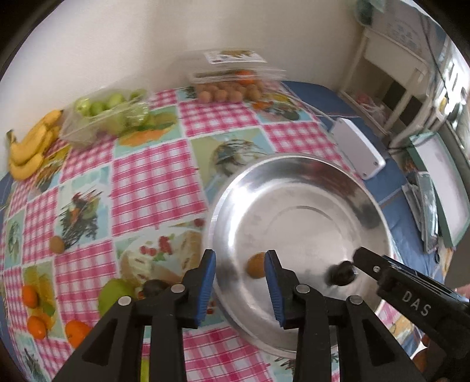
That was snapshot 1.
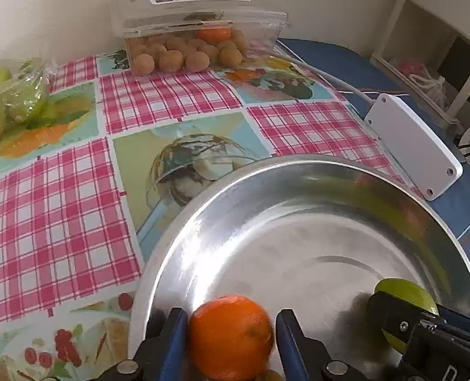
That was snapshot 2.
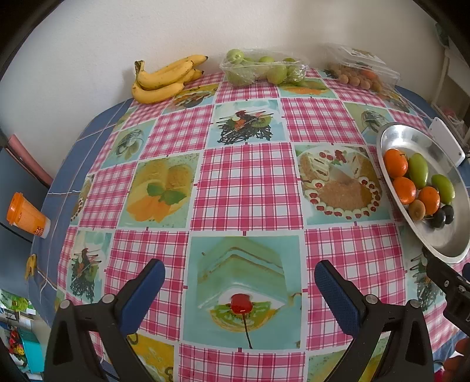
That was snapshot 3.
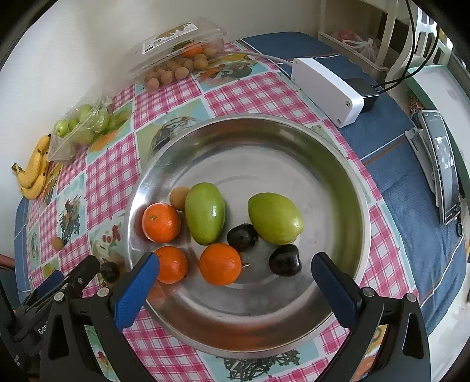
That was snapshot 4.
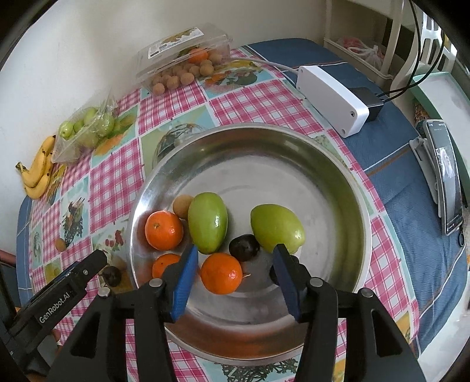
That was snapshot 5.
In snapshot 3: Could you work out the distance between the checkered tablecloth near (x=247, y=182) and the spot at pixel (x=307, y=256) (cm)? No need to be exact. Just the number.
11

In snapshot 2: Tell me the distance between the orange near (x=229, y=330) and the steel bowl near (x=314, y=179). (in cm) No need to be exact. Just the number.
12

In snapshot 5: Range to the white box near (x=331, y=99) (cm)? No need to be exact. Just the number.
17

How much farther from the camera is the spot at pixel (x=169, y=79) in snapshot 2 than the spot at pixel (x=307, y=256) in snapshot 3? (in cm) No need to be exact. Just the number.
11

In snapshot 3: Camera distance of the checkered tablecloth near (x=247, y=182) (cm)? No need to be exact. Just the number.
21

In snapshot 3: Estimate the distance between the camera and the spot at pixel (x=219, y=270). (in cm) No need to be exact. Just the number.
17

